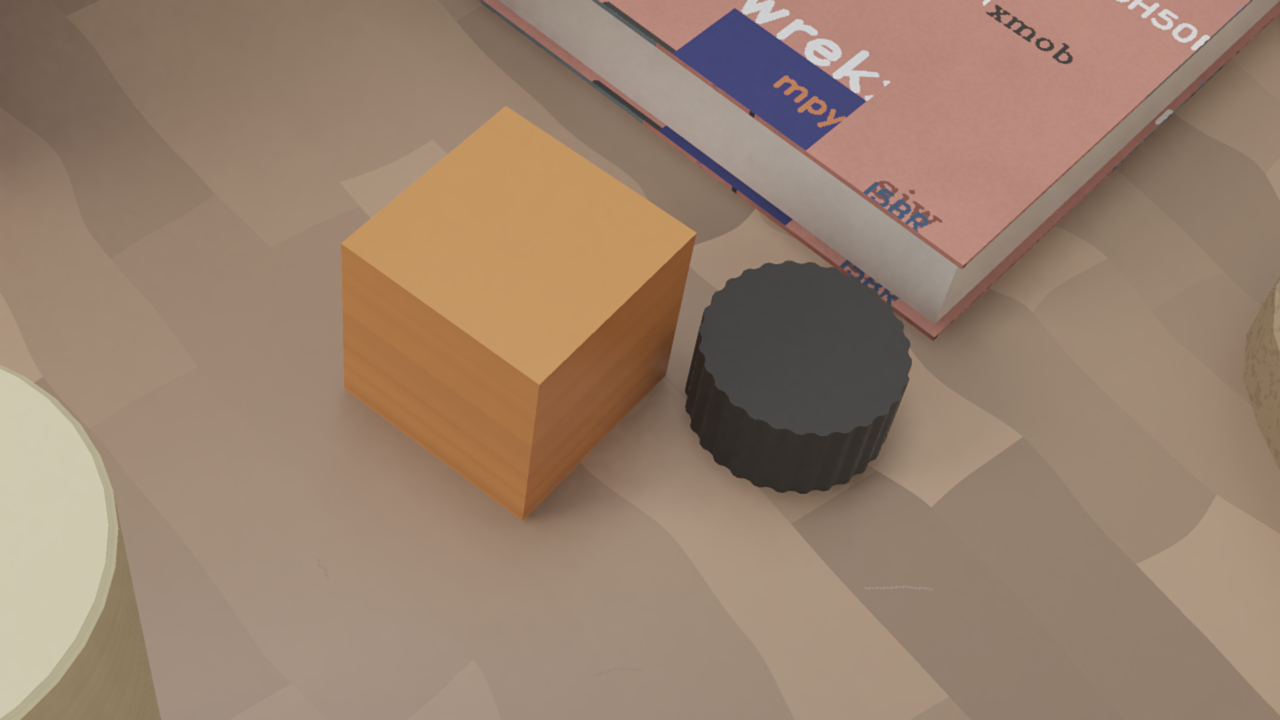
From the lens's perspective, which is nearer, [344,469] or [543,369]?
[543,369]

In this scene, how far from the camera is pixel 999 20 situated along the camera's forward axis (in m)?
0.312

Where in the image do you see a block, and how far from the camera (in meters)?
[511, 308], 0.248 meters

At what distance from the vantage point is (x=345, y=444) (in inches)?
10.74

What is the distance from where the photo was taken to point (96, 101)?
305 millimetres

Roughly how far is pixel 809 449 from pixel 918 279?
1.57 inches

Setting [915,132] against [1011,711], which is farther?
[915,132]

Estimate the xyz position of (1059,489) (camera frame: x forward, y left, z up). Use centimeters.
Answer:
(28.2, -6.2, -1.9)

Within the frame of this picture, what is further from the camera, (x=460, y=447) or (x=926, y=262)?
(x=926, y=262)

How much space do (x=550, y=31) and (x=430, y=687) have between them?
0.396ft

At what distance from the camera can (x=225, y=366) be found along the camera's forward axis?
0.913 ft

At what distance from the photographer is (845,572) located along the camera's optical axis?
27.0 cm

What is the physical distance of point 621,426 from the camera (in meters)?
0.280

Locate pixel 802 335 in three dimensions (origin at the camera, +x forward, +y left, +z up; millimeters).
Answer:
(274, -23, 4)

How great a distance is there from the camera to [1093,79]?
0.306m

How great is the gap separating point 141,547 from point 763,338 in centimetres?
9.1

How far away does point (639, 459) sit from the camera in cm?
27.7
